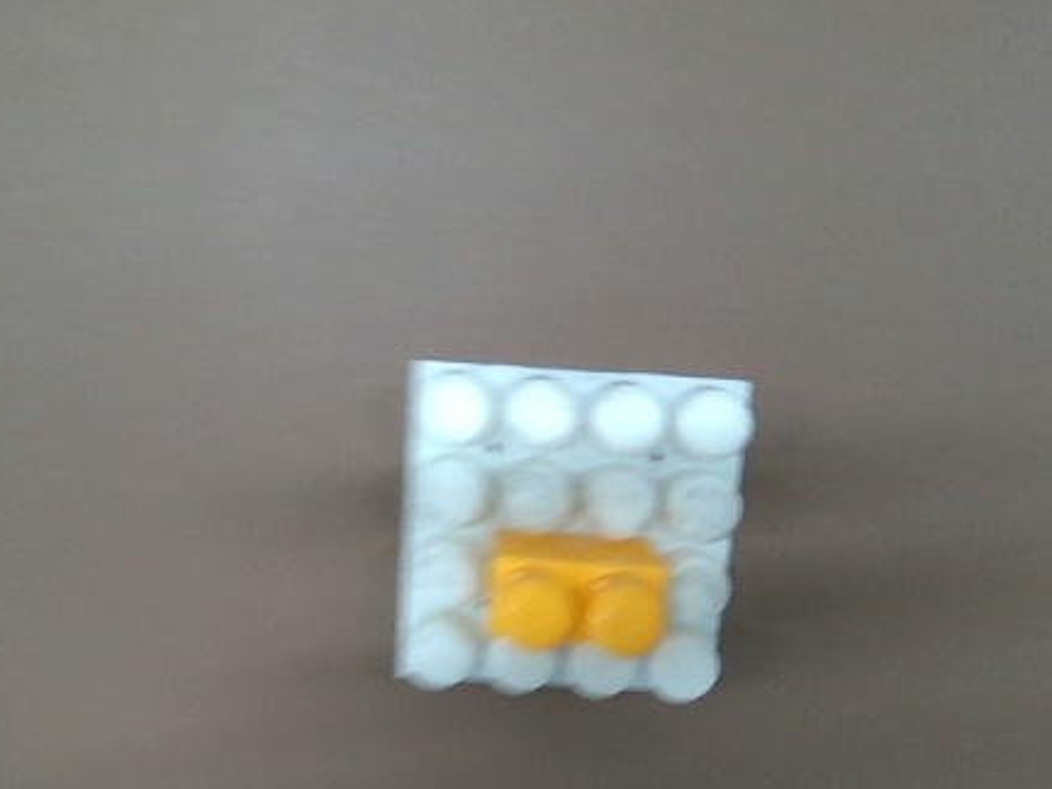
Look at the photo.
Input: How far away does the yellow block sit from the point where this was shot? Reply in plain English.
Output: It's 0.328 m away.
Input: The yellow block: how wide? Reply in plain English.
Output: Around 0.039 m, I'd say.
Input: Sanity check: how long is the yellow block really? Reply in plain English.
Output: I'd guess 0.061 m.
